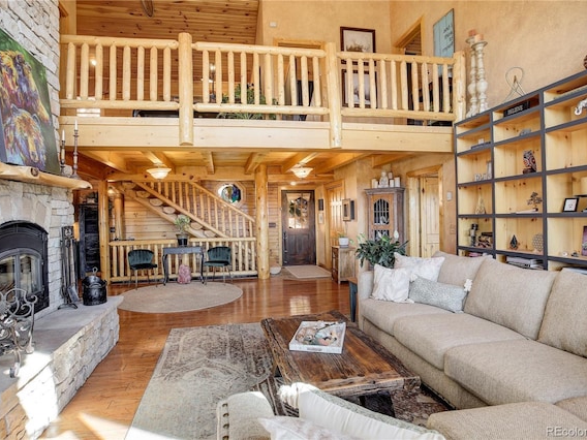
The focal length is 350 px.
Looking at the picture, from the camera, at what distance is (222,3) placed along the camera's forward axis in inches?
228

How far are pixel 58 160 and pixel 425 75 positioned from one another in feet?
13.7

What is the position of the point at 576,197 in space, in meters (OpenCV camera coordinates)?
(2.43, -0.19, 3.08)

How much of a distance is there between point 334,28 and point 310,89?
1433 mm

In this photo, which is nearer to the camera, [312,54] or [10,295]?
[10,295]

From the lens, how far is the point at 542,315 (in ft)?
7.70

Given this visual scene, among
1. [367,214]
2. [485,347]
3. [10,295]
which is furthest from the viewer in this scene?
[367,214]

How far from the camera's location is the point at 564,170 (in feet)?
9.95

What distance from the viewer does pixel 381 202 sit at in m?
6.19

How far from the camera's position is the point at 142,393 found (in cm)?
257

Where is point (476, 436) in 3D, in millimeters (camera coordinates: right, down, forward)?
(692, 820, 1339)

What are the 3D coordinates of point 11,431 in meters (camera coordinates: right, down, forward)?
(-1.52, 1.14, 1.82)

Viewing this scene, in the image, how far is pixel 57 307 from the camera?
126 inches

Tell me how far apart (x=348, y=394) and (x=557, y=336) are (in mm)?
1367

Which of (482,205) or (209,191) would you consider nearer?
(482,205)

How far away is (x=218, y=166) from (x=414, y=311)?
6187mm

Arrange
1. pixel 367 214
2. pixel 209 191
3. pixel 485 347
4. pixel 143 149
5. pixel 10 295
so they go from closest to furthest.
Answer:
1. pixel 485 347
2. pixel 10 295
3. pixel 143 149
4. pixel 367 214
5. pixel 209 191

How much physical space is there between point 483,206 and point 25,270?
475 centimetres

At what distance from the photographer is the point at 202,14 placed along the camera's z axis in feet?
19.7

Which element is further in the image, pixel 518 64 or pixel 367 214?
pixel 367 214

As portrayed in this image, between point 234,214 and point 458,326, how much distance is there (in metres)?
6.82

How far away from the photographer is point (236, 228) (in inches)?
334

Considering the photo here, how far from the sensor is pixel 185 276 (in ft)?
22.2
